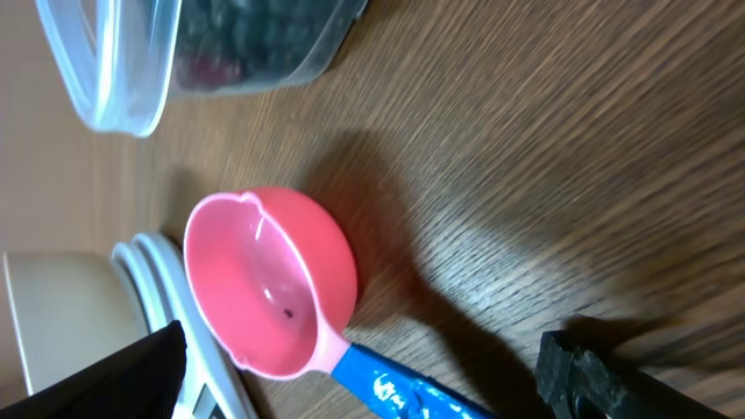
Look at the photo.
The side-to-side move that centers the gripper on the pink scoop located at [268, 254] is five centimetres left.
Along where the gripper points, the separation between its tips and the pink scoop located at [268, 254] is eight centimetres.
